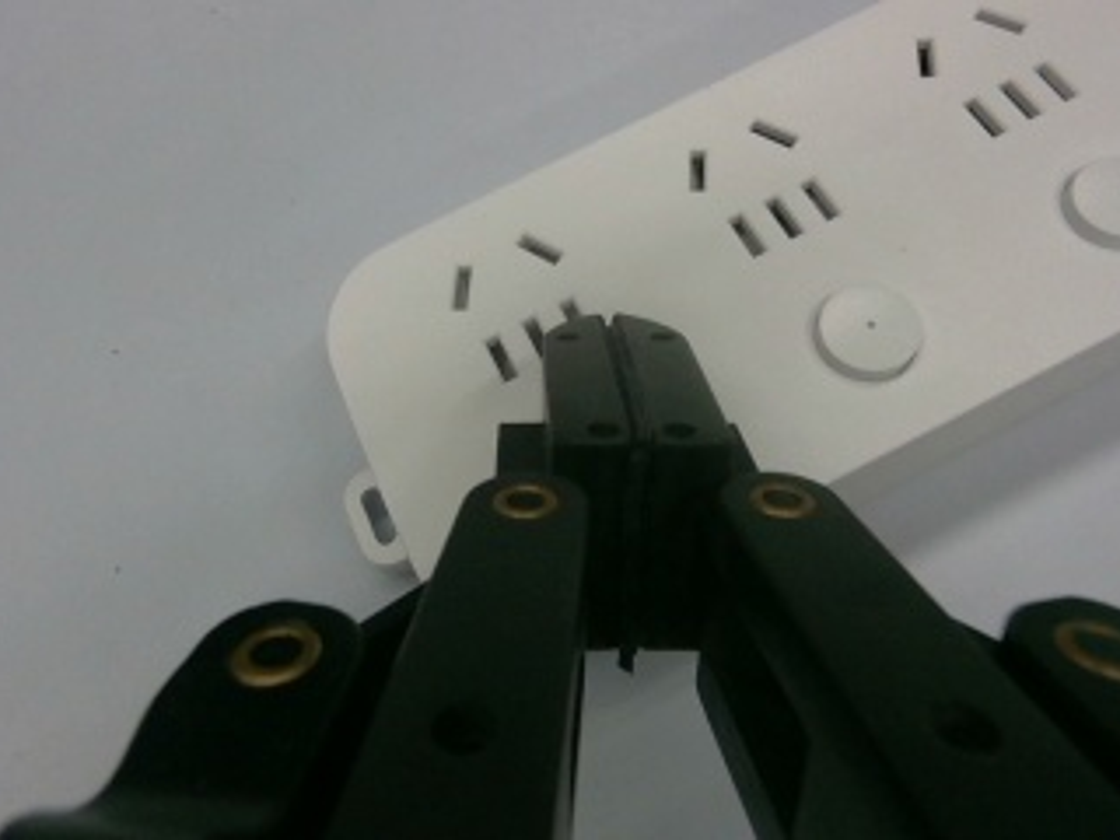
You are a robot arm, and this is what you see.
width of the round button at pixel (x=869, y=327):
1.4 cm.
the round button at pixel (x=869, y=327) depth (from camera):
10.8 cm.
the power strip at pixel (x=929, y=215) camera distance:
11.4 cm.
